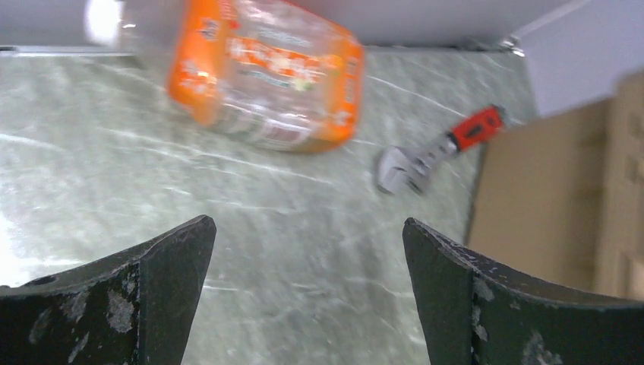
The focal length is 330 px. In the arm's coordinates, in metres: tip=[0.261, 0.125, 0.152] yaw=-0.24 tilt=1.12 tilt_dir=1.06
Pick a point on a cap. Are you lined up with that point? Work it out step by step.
Cap: at (108, 20)
Going straight down, the gripper lands at: (229, 228)
Gap right in the picture: about -0.096 m
Gap up in the picture: about 0.126 m
Picture right, in the arm's axes = (cos(yaw), sin(yaw)) = (cos(-0.24), sin(-0.24)) = (0.971, -0.238)
Picture up, in the arm's axes = (-sin(yaw), cos(yaw)) = (0.238, 0.971)
Move = gap right * picture right + gap up * picture up = -0.096 * (0.971, -0.238) + 0.126 * (0.238, 0.971) = (-0.063, 0.145) m
New position = tip + move = (0.261, 0.125) + (-0.063, 0.145) = (0.198, 0.270) m
Distance to move = sqrt((-0.063)^2 + 0.145^2) = 0.158 m
Lined up (within 0.02 m)? 0.158 >= 0.02, so no
